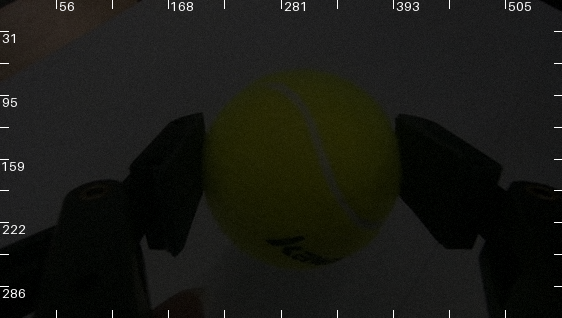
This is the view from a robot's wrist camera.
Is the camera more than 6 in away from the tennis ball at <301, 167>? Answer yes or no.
No
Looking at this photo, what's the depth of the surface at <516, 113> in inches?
9.2 in
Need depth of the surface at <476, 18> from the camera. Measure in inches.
10.9 in
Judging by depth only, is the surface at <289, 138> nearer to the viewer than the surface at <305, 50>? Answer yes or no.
Yes
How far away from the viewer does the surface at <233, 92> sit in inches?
8.5 in
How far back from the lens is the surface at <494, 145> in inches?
8.6 in
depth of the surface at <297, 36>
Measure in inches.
9.7 in
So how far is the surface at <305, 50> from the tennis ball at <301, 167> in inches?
7.8 in
